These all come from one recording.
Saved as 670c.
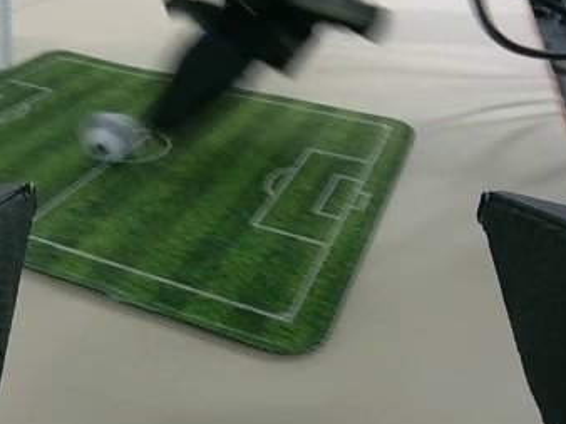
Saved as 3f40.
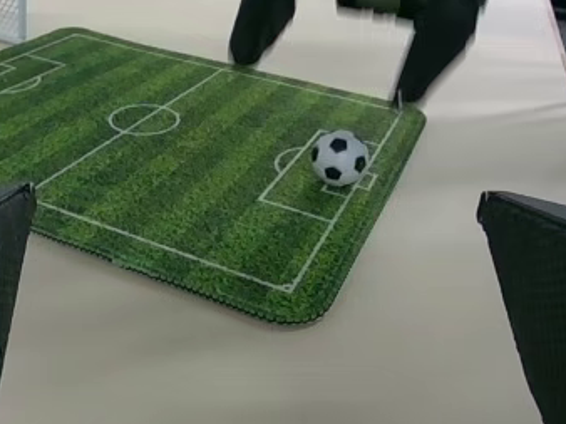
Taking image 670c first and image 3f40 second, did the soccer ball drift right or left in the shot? right
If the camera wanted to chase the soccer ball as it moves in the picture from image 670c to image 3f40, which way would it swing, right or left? right
